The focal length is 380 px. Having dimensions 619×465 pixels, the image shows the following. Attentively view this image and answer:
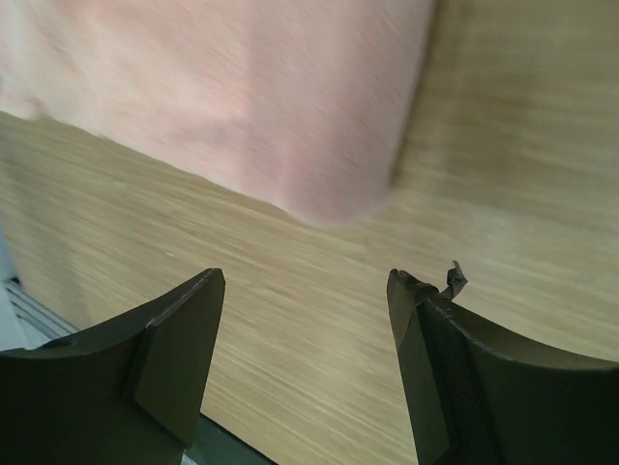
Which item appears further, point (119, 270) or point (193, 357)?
point (119, 270)

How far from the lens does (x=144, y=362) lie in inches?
3.18

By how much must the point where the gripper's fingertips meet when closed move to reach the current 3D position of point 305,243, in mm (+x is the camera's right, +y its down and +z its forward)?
(-1, -10, 98)

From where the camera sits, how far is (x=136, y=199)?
1.086 feet

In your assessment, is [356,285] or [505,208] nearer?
[505,208]

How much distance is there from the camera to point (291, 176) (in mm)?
182

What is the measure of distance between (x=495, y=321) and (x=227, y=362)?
0.820ft

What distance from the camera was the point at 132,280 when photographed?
15.57 inches

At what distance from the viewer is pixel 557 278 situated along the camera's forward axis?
173 mm

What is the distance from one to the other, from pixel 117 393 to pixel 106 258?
0.384 metres

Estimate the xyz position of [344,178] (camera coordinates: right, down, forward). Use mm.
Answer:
(16, -25, 179)

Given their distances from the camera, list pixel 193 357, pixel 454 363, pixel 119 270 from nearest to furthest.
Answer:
pixel 454 363, pixel 193 357, pixel 119 270

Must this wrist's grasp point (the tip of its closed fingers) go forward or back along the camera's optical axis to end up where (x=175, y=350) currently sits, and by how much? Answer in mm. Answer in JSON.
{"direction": "back", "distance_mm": 50}

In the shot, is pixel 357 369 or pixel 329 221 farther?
pixel 357 369

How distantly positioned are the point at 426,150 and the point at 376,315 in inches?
4.28

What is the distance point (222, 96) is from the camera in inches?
7.95

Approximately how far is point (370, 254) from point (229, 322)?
0.537ft

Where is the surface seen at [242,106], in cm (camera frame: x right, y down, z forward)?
(-3.6, -6.5, 19.6)

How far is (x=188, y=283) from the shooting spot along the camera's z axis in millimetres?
128

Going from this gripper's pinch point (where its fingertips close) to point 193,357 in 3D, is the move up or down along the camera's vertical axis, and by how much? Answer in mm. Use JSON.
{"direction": "down", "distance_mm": 20}

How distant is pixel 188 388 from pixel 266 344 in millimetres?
210

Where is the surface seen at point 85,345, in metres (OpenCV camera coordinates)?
(-0.044, 0.022, 0.074)

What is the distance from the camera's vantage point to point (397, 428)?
0.886 ft

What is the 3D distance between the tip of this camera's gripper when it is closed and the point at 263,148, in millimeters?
75

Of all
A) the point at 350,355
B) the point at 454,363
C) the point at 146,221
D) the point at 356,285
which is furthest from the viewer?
the point at 146,221

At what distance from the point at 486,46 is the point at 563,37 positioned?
0.026 m

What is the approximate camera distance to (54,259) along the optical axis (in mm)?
486
